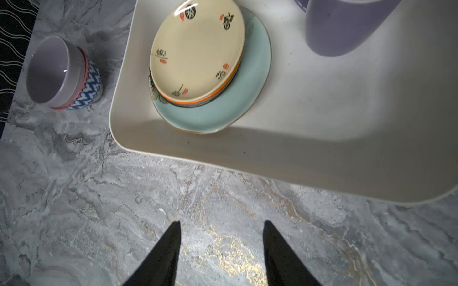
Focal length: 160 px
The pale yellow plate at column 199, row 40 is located 24 centimeters from the end effector's fingertips.
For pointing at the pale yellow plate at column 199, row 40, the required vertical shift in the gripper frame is up.
